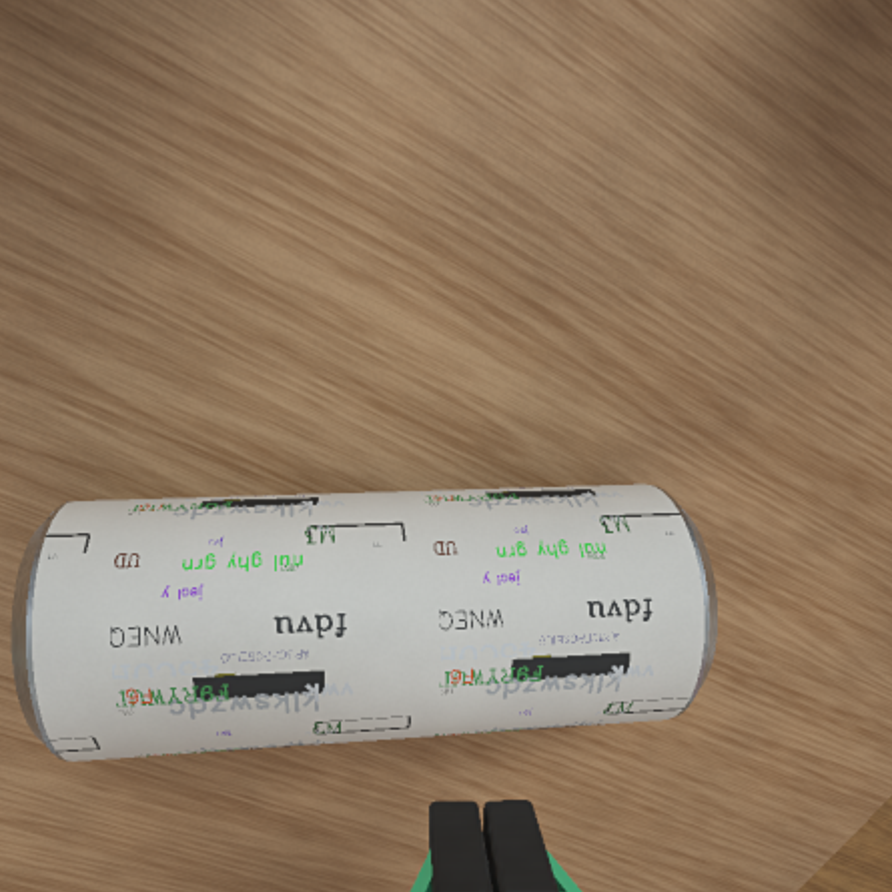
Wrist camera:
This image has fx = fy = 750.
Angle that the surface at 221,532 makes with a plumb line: 17 degrees
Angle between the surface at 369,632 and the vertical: 63 degrees
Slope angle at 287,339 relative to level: 0 degrees
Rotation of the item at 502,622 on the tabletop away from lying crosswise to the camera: 2 degrees
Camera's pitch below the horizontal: 67 degrees
